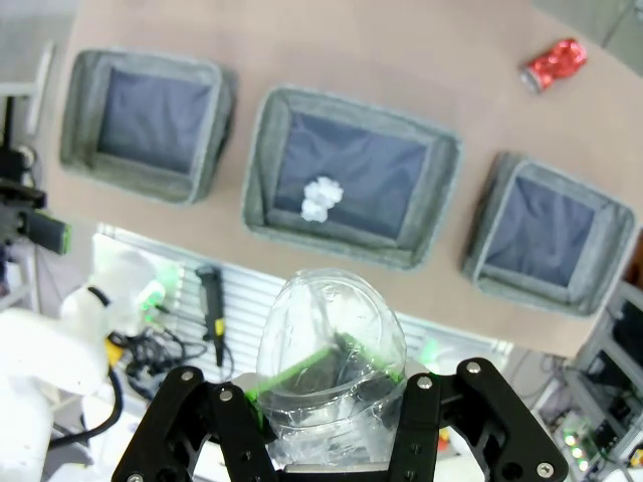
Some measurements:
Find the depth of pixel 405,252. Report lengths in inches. ~22.8 in
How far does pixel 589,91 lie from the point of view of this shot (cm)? ~48.2 cm
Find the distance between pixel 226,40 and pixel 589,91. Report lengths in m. ~0.628 m
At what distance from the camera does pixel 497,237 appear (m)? ~0.580 m
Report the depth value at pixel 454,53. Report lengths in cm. ~49.5 cm
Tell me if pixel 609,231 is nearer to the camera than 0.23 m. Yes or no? no
